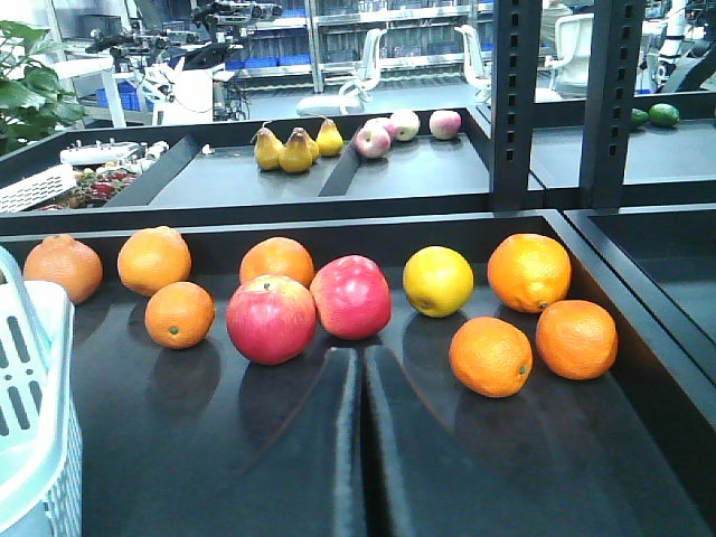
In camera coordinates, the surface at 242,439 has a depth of 20.0 in.
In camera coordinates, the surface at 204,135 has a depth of 61.9 in.
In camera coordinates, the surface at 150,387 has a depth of 23.2 in.
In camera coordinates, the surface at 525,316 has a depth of 26.1 in.
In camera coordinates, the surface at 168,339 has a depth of 24.8 in.
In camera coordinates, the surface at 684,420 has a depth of 16.8 in.
